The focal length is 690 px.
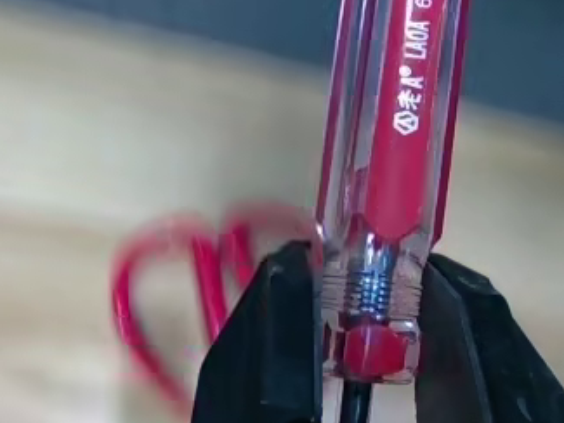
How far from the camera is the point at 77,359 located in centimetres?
25.8

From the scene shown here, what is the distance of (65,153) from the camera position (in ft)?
0.99

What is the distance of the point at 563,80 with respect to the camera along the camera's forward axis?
1.115 ft

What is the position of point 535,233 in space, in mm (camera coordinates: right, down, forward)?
(123, 11, 325)

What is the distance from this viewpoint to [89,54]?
33.1 centimetres

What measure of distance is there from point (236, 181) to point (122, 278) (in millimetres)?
69

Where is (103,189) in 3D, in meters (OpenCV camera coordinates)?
(-0.077, -0.009, 0.298)

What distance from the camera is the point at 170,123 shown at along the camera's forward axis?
12.62 inches

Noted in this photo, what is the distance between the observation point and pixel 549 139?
0.36 meters

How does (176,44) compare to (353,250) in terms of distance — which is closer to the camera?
(353,250)

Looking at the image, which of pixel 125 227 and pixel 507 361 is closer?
pixel 507 361

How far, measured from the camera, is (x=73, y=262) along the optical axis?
0.28m

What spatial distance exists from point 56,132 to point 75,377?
112 millimetres

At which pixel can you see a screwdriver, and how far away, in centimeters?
[391, 113], 10.2 centimeters

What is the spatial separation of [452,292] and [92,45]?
0.27 meters

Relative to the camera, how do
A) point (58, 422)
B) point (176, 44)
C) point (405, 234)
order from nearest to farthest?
point (405, 234)
point (58, 422)
point (176, 44)

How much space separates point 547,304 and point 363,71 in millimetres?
237

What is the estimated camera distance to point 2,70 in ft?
1.04
